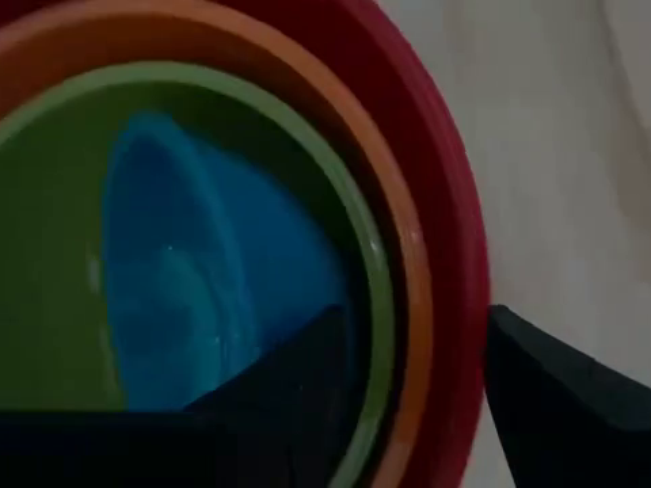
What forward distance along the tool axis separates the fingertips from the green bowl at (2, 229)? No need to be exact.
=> 4 centimetres more.
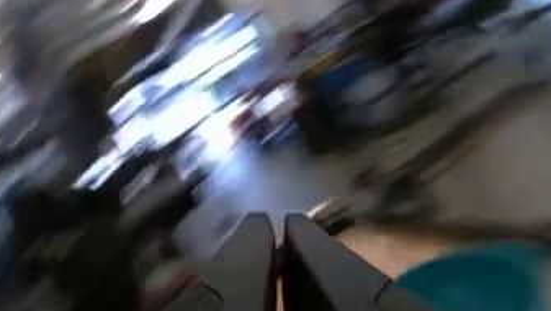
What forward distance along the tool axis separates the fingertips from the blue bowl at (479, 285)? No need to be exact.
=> 24 centimetres more.
